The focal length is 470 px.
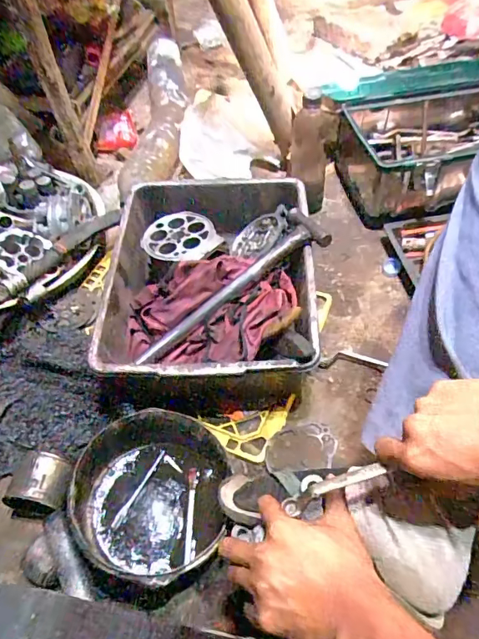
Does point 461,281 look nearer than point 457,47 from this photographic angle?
Yes

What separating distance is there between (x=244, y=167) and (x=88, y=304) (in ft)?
1.487

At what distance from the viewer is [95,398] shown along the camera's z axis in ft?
2.294

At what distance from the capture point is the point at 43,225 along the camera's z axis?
0.816 metres

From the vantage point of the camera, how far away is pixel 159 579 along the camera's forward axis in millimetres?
488

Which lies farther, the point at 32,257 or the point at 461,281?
the point at 32,257

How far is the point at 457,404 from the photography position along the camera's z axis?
14.49 inches

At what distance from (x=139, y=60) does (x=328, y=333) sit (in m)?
0.830

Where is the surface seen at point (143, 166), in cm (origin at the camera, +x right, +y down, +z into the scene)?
(-19.6, -31.1, 94.6)

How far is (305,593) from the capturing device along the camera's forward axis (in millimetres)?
357

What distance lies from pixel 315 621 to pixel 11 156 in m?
0.937

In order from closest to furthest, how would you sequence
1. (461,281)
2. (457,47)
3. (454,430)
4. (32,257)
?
1. (454,430)
2. (461,281)
3. (32,257)
4. (457,47)

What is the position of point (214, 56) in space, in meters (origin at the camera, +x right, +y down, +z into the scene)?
(-0.072, -0.746, 1.319)

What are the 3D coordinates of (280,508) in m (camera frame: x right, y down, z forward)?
(0.037, 0.171, 0.422)

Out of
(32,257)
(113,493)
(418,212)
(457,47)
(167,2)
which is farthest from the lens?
(457,47)

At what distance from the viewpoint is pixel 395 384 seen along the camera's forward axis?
499 mm

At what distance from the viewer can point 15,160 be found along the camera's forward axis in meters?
0.888

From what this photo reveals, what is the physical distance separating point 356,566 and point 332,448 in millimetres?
294

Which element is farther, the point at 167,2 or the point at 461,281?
the point at 167,2

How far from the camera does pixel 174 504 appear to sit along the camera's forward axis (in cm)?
60.3

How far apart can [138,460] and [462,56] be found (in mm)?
1329

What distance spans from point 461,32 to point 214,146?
2.948 feet

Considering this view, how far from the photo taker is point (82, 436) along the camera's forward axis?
0.666 metres
